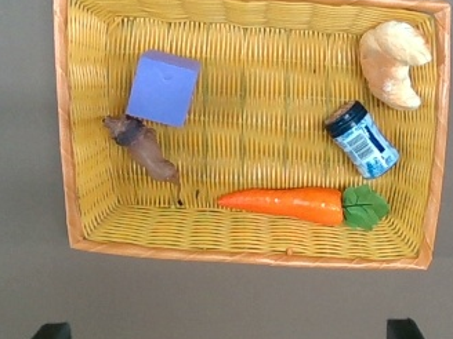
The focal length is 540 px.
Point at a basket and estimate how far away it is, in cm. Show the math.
Pixel: (278, 53)
Opposite edges: (60, 116), (445, 136)
Size in the image = √((445 − 60)² + (136 − 116)²) = 386 px
Actual size ≈ 39.2 cm
Depth = focal length × actual size ÷ size in the image = 540 × 39.2 ÷ 386 = 54.8 cm
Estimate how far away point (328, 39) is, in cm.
58.3
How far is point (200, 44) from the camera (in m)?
0.587
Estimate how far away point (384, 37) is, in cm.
51.9
